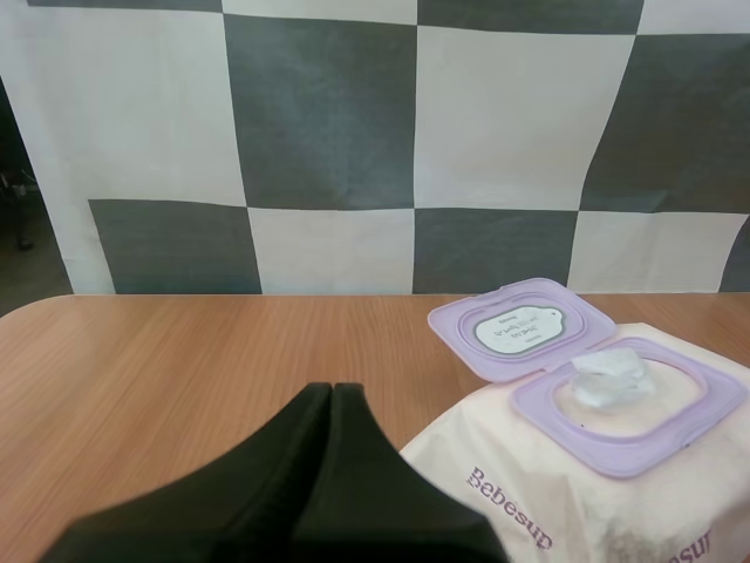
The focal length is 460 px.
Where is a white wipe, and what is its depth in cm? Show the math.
Location: (613, 378)
Endpoints: (572, 387), (648, 370)
Apparent size = sqrt((648 - 572)^2 + (387 - 370)^2) = 78 px
True size: about 4.1 cm
Distance from the camera = focal length * true size / apparent size = 460 * 4.1 / 78 = 24.2 cm
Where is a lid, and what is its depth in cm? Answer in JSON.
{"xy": [519, 329], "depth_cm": 28.4}
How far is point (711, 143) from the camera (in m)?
0.369
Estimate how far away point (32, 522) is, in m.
0.248
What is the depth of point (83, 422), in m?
0.312
